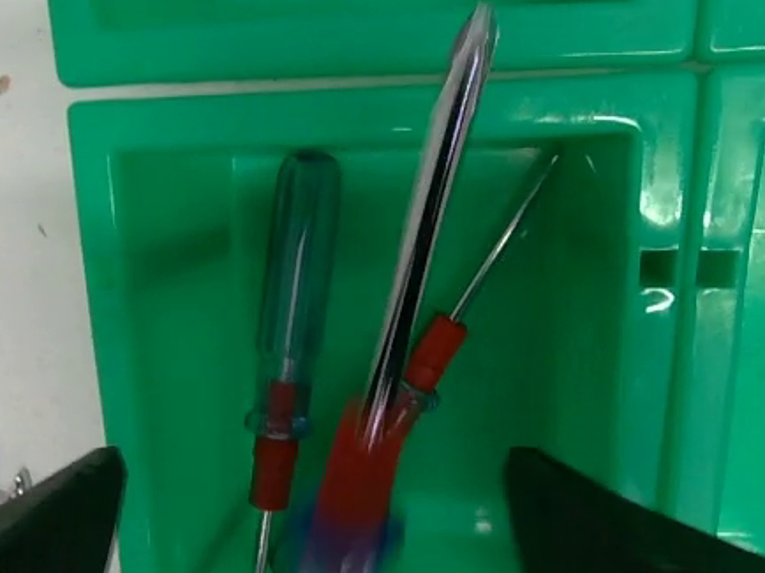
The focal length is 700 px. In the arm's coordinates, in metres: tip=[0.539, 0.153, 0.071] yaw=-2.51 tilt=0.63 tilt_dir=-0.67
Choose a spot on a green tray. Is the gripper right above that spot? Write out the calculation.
Green tray: pixel (154, 4)
Going straight down, the gripper lands at: (357, 372)
Error right in the image ≈ -0.042 m
Error up in the image ≈ 0.099 m
Image right, in the arm's axes = (cos(yaw), sin(yaw)) = (cos(-2.51), sin(-2.51)) = (-0.807, -0.590)
Image up, in the arm's axes = (-sin(yaw), cos(yaw)) = (0.590, -0.807)
Move = error right × image right + error up × image up = -0.042 × (-0.807, -0.590) + 0.099 × (0.590, -0.807) = (0.092, -0.055) m
New position = tip + move = (0.539, 0.153) + (0.092, -0.055) = (0.631, 0.098) m
Length of the move = √(0.092² + (-0.055)²) = 0.107 m
Lined up (within 0.02 m)? 0.107 ≥ 0.02, so no
